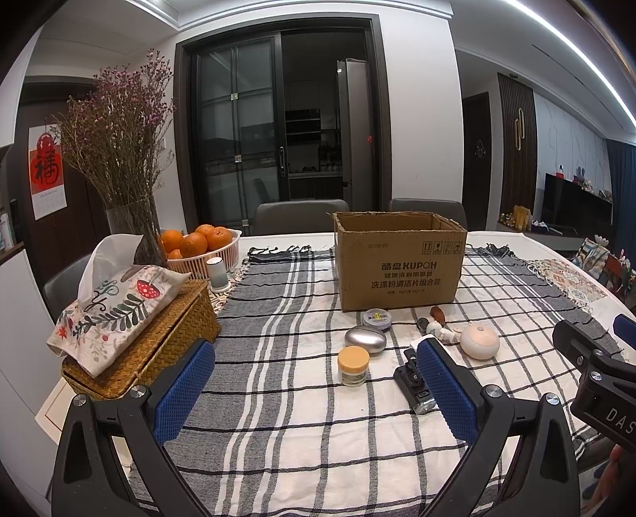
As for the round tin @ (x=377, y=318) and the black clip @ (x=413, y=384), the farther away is the round tin.
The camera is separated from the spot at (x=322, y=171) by three thousand five hundred eight millimetres.
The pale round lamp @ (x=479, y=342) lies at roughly two hundred ninety-one millimetres from the camera.
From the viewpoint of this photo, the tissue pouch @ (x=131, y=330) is two hundred twenty-three millimetres away.
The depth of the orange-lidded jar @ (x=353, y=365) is two hundred seventy-seven millimetres.
